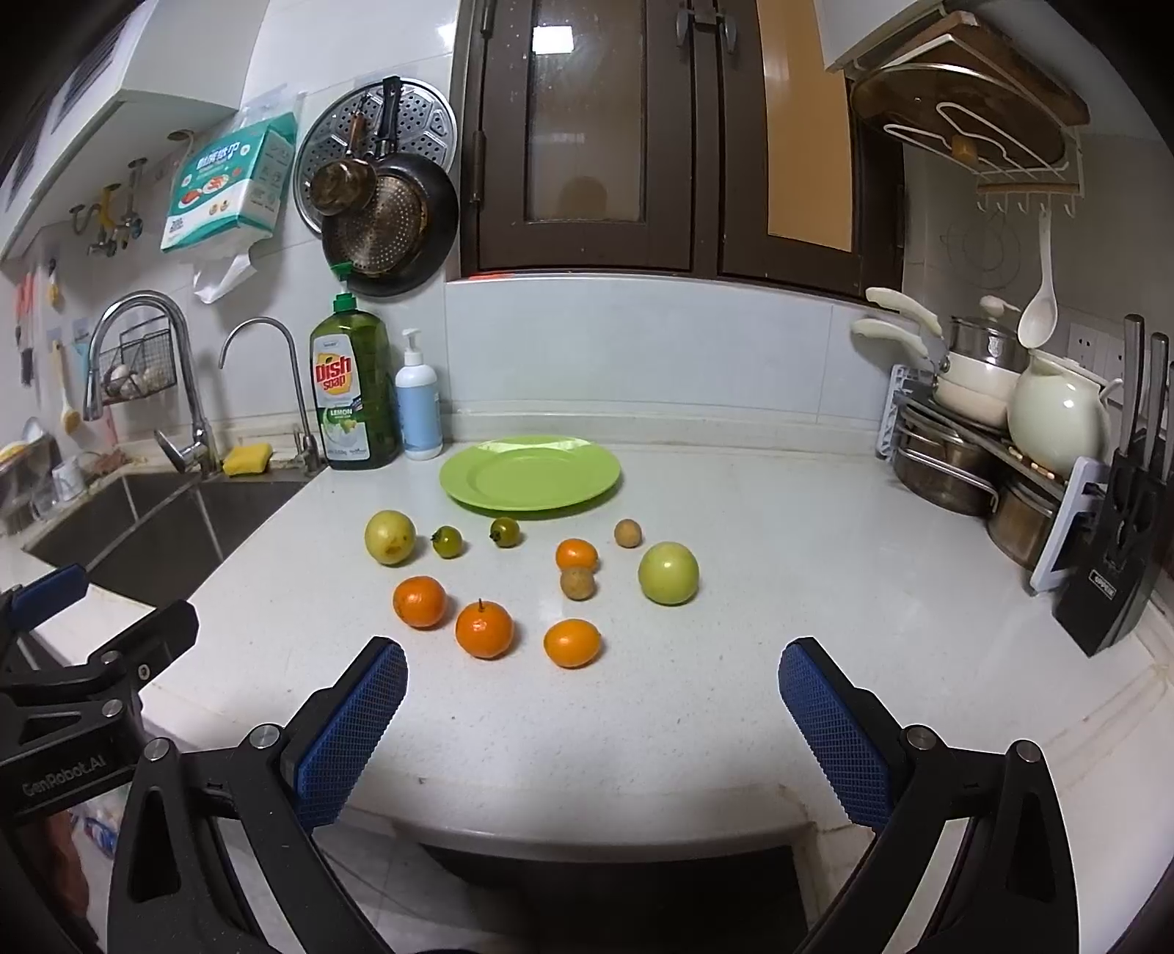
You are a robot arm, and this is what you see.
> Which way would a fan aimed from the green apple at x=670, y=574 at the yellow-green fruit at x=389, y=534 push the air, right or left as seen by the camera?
left
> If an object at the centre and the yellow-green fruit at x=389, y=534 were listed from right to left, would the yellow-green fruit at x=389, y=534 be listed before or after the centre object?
after
